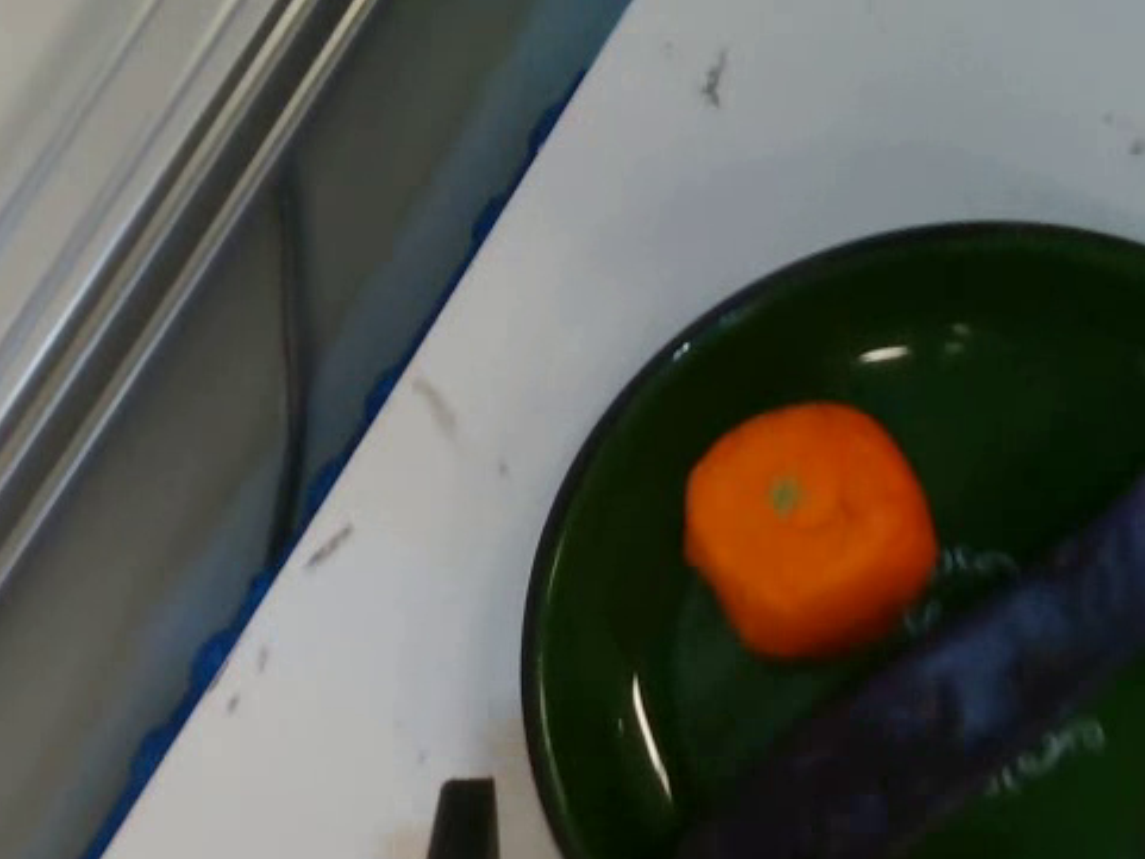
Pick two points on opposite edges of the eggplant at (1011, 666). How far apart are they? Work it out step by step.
Actual size ≈ 3.3 cm
Edge pixels: (969, 611), (1056, 724)
Apparent size = sqrt((1056 - 969)^2 + (724 - 611)^2) = 143 px
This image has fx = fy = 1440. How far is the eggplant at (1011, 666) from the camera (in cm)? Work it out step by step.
Depth = focal length * actual size / apparent size = 1440 * 3.3 / 143 = 33.2 cm
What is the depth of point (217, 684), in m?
0.43
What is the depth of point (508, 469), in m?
0.43
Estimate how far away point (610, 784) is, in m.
0.38
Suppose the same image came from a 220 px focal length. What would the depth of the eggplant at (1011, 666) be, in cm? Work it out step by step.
Depth = focal length * actual size / apparent size = 220 * 3.3 / 143 = 5.1 cm
